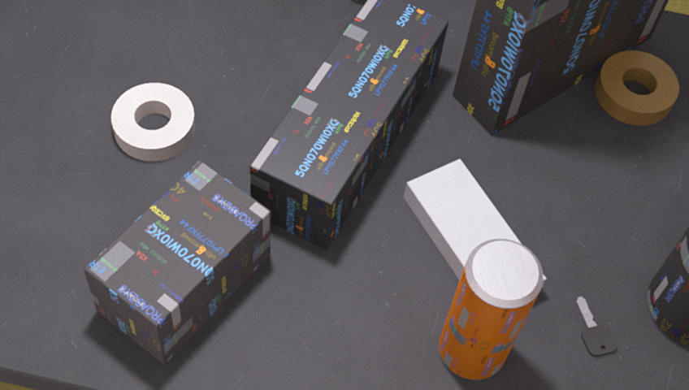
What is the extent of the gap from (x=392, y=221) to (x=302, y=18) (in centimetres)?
23.4

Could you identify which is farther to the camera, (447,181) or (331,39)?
(331,39)

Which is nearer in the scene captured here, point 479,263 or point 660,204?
point 479,263

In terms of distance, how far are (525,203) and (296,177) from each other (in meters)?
0.212

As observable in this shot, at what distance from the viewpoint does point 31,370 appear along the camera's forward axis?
2.558ft

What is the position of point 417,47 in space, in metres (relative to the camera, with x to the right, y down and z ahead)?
(0.061, -0.125, 0.877)

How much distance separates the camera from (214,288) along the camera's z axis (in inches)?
30.83

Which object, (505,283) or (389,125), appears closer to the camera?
(505,283)

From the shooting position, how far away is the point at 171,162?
88.6cm

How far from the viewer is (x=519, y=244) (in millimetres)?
710

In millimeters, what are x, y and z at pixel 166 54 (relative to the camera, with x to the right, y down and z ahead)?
(-163, -128, 948)

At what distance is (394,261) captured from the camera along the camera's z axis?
849 mm

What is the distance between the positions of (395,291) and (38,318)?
0.280 meters

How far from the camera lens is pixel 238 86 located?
93.4 cm

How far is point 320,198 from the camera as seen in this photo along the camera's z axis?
0.791m

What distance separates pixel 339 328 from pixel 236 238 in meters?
0.114

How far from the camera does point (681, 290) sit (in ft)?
2.558
